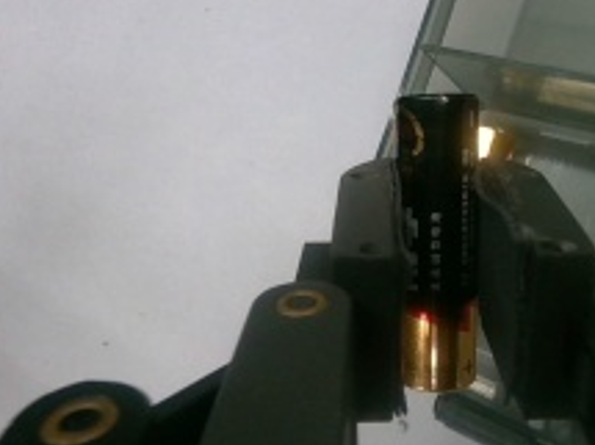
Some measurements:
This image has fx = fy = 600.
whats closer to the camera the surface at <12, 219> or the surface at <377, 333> the surface at <377, 333>
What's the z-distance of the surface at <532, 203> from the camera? around 8.5 centimeters
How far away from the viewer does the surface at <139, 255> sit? around 22.7 centimeters
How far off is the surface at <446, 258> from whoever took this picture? around 9.1 centimeters
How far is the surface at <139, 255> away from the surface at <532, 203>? around 16.9 centimeters
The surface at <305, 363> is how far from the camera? around 6.4 centimeters
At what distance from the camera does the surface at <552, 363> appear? around 7.4 centimeters
